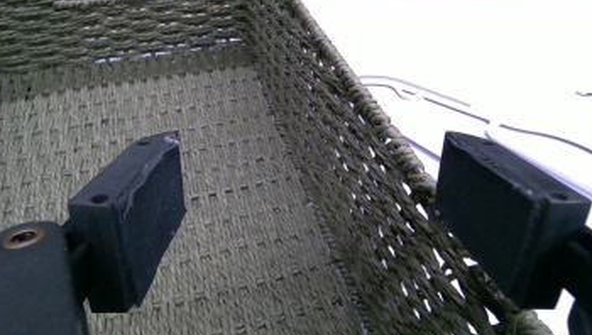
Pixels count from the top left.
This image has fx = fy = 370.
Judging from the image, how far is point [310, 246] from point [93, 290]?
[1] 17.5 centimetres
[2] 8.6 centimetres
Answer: 1
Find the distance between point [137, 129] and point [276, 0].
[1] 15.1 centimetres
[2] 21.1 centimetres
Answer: 1
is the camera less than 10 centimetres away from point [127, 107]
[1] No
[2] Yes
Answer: 1
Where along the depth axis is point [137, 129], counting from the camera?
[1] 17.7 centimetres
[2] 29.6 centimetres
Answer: 2
